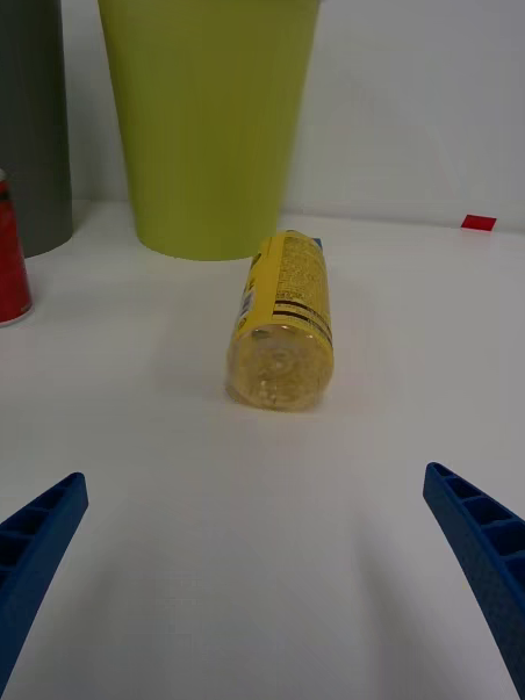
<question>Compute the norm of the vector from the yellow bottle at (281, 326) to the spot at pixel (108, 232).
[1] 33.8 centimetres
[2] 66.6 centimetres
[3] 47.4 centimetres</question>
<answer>1</answer>
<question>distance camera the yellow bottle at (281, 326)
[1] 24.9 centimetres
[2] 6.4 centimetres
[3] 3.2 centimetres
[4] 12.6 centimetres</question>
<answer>1</answer>
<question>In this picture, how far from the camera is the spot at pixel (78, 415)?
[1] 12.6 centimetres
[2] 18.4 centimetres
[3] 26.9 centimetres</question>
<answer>3</answer>
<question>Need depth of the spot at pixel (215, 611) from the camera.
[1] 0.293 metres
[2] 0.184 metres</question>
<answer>2</answer>
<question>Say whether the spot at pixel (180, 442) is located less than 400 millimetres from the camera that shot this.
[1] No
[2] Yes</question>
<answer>2</answer>
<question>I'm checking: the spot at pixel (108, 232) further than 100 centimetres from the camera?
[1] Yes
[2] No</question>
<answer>2</answer>
